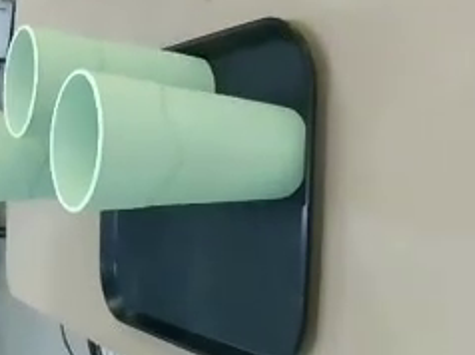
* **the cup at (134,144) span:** 17 centimeters
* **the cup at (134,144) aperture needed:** 7 centimeters
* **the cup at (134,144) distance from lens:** 41 centimeters
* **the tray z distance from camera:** 60 centimeters
